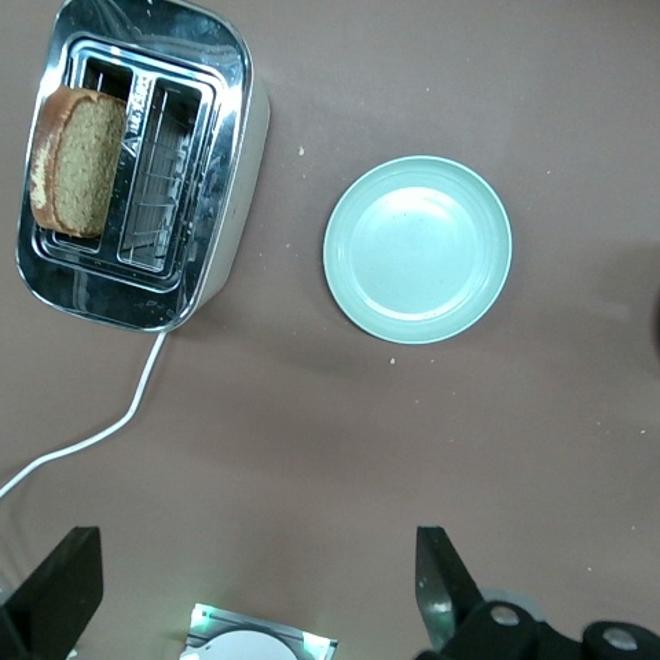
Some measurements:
**Question:** In which direction, right or left, would the toaster travel across the frame if it were taken away from the middle? Return JSON.
**Answer:** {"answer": "left"}

**Question:** Quick one, camera's view: which side of the toaster is farther from the gripper, left or right? Return JSON.
**Answer:** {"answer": "left"}

